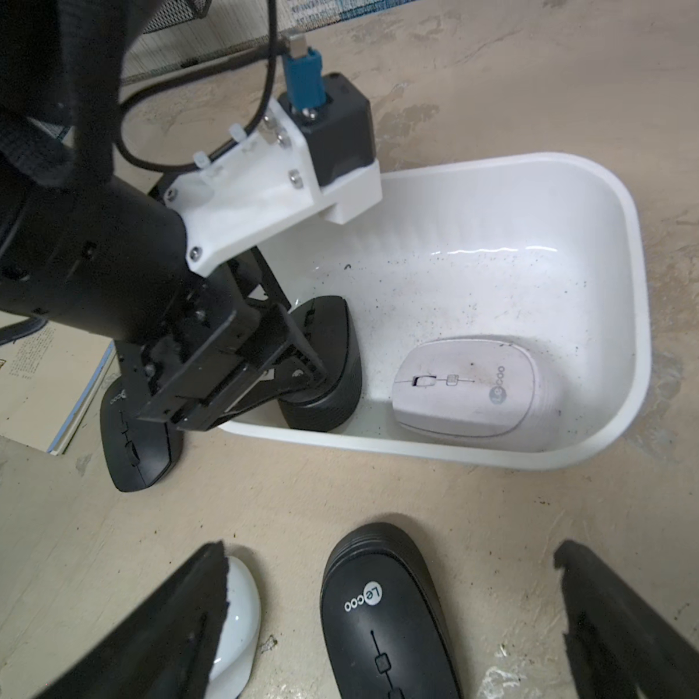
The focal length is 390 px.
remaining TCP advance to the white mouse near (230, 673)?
6 centimeters.

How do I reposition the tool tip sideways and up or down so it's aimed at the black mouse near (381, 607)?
1 centimeter left, 10 centimeters down.

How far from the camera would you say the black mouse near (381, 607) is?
19 centimeters.

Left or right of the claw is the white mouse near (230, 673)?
Left.

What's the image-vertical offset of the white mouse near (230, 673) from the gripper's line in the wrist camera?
16 centimeters down.

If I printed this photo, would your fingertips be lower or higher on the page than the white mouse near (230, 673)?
In the photo, the fingertips appear higher than the white mouse near (230, 673).

